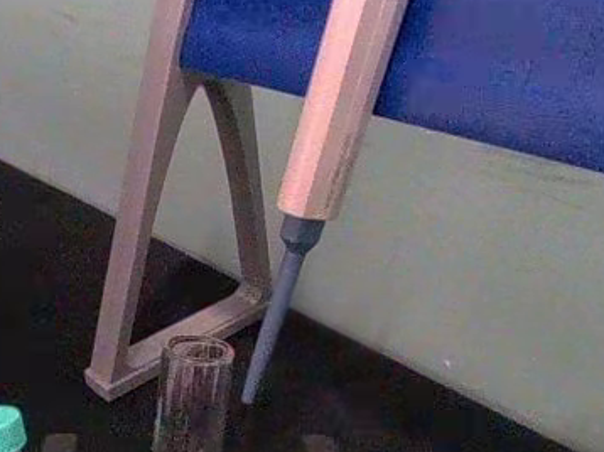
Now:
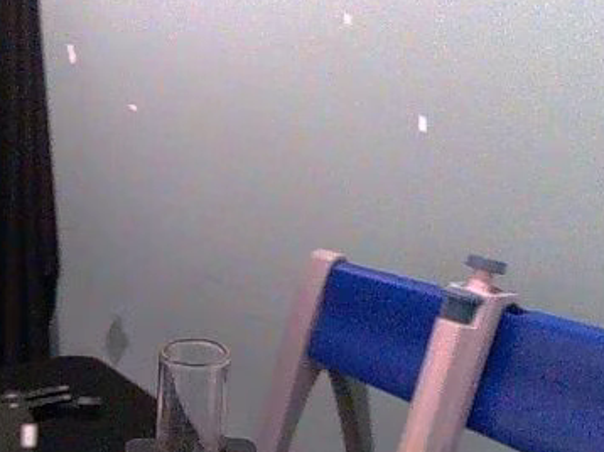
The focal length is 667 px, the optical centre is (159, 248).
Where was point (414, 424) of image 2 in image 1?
[311, 118]
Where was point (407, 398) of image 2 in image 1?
[301, 91]
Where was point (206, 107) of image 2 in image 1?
out of view
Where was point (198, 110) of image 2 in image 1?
out of view
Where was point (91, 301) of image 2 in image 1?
out of view
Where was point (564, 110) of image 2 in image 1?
out of view
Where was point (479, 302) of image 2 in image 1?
out of view
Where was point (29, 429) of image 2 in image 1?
out of view
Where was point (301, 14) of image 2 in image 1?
out of view
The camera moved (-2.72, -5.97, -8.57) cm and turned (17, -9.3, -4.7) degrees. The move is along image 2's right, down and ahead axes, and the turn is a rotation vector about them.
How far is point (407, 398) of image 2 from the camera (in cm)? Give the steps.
Match in image 1: (301, 91)
Lens distortion: small
With the camera's turn undone = (301, 91) rotated by (-17, 9.3, 4.7) degrees = (420, 306)
Shift in y = 306 − 398 = -92 px
Pixels from centre = 306 − 248 = 58 px
Depth = (focal length × move down − pixels from centre × move ahead) / shift = (667 × (-5.97) − 58 × (-8.57)) / (-92) = (-3981.99 − (-497.06)) / (-92) = -3484.93 / (-92) = 37.9 cm
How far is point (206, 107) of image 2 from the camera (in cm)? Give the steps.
Match in image 1: out of view, so can't triangulate
Depth by eye ≈ 72.2 cm
